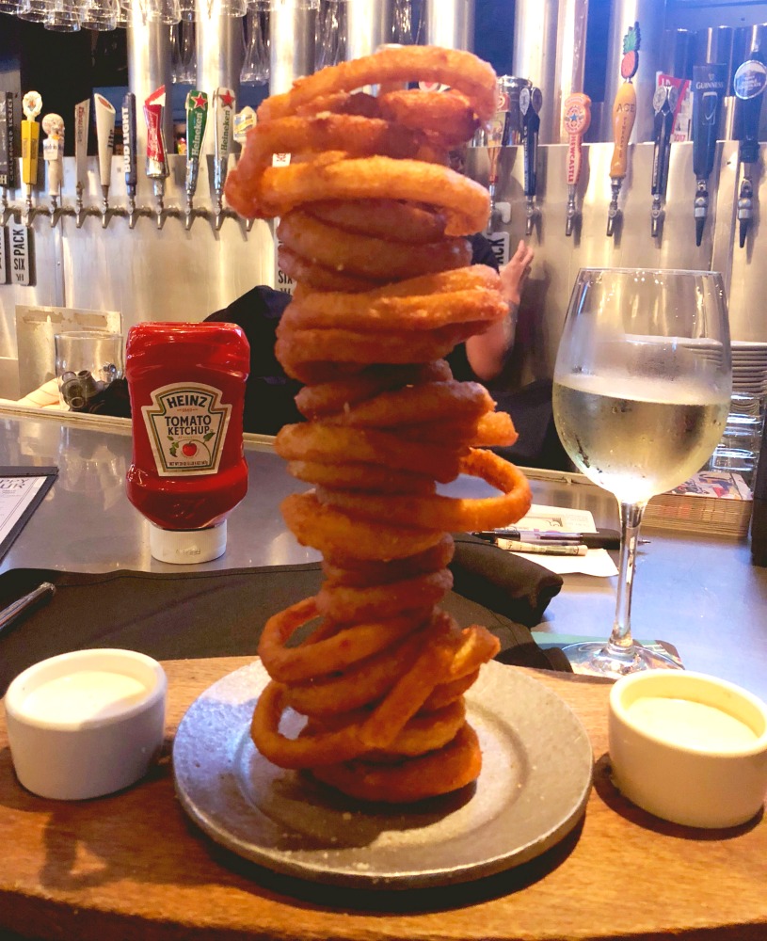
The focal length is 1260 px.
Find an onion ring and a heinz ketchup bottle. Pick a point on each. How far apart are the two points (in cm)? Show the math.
Onion ring: at (393, 71), depth ≈ 50.3 cm
Heinz ketchup bottle: at (187, 434), depth ≈ 86.0 cm
Gap in the image plane ≈ 19.2 cm
Depth gap = 86.0 − 50.3 = 35.7 cm
Distance = √(gap in the image plane² + depth gap²) = √(19.2² + 35.7²) = 40.5 cm
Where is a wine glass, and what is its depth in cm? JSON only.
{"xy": [641, 409], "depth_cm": 68.0}
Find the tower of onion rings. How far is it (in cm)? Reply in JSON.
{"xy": [378, 413], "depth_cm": 51.9}
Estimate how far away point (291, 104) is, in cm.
51.5
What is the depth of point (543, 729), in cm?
59.3
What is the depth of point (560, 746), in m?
0.577
